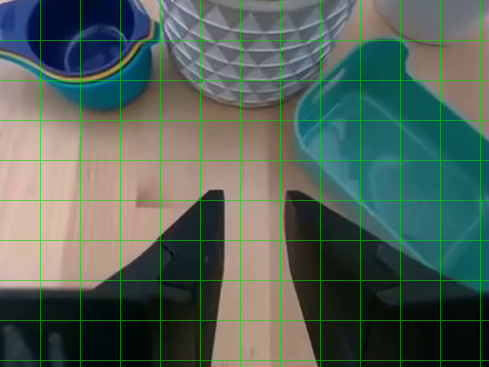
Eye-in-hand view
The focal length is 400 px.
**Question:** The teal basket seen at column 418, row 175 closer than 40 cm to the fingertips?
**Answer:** yes

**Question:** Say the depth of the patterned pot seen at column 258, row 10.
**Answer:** The patterned pot seen at column 258, row 10 sits about 19.0 cm away.

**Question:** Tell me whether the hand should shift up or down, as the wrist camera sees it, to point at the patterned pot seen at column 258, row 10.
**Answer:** Shift up.

